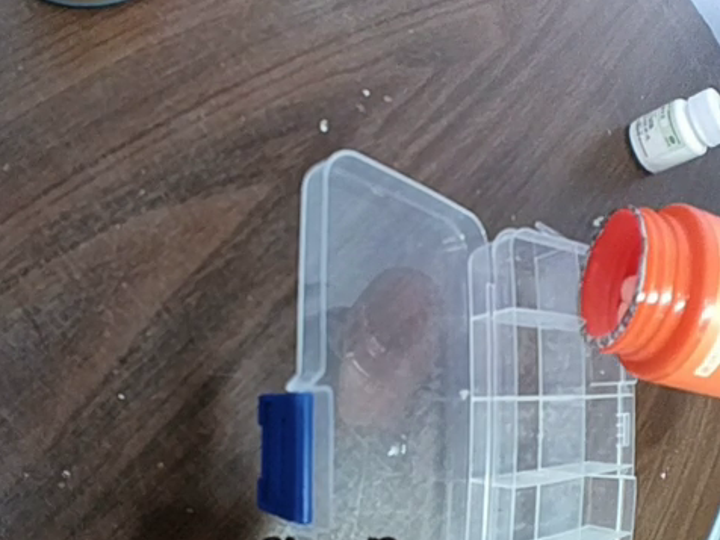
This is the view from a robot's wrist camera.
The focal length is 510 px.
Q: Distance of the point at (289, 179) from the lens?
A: approximately 13.9cm
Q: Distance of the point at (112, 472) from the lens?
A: approximately 10.1cm
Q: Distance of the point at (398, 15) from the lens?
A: approximately 17.5cm
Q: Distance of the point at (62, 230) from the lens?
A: approximately 10.8cm
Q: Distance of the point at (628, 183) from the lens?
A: approximately 22.0cm
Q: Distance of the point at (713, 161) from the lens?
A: approximately 28.6cm
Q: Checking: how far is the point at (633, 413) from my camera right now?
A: approximately 16.5cm
